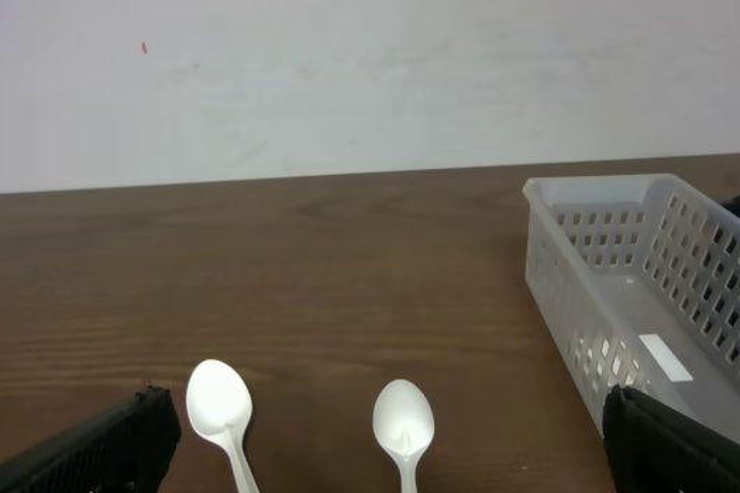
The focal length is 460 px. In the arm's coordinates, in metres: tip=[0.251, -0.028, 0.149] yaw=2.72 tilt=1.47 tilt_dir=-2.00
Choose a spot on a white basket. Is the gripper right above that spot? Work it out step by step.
White basket: at (663, 307)
Going straight down, the gripper lands: below the image
Error right in the image ~ 0.225 m
Error up in the image ~ 0.224 m
Image right, in the arm's axes = (cos(yaw), sin(yaw)) = (cos(2.72), sin(2.72)) = (-0.912, 0.409)
Image up, in the arm's axes = (-sin(yaw), cos(yaw)) = (-0.409, -0.912)
Move = error right * image right + error up * image up = 0.225 * (-0.912, 0.409) + 0.224 * (-0.409, -0.912) = (-0.297, -0.112) m
Goal = tip + move = (0.251, -0.028) + (-0.297, -0.112) = (-0.046, -0.140) m
Length of the move = sqrt((-0.297)**2 + (-0.112)**2) = 0.317 m
Lined up (within 0.02 m)? 0.317 >= 0.02, so no
